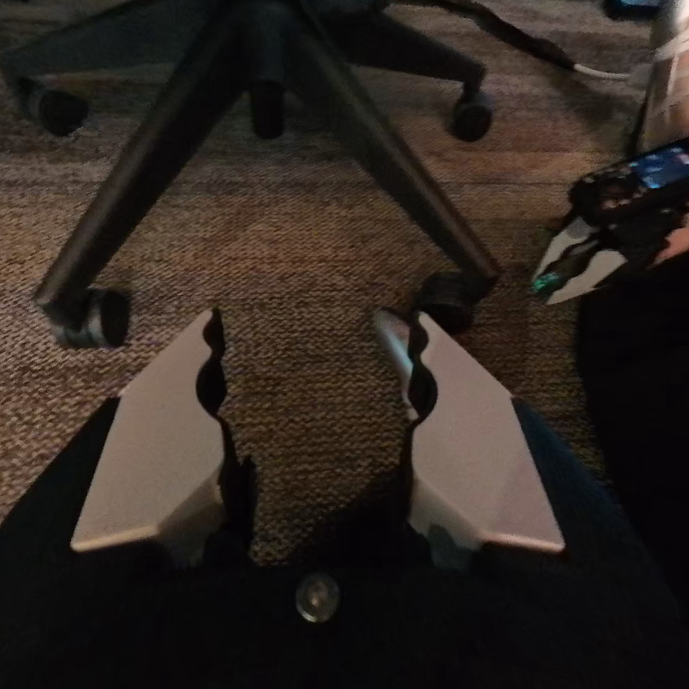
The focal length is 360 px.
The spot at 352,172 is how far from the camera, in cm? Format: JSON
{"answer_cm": 54.8}
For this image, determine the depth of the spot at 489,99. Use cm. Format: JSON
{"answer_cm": 59.3}
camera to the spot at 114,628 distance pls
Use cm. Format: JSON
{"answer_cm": 4.4}
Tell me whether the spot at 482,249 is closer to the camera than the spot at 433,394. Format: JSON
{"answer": false}
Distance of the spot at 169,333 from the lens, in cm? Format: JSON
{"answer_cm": 38.0}
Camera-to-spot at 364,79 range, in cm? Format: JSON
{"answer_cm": 67.8}
